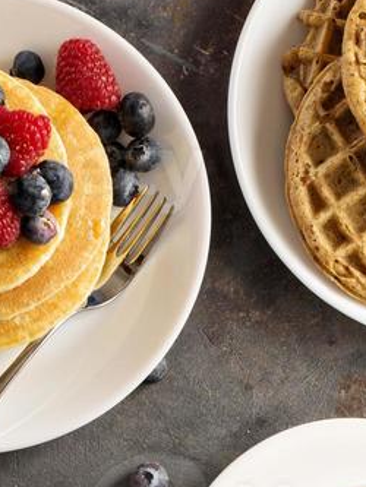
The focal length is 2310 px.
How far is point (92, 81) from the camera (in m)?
0.973
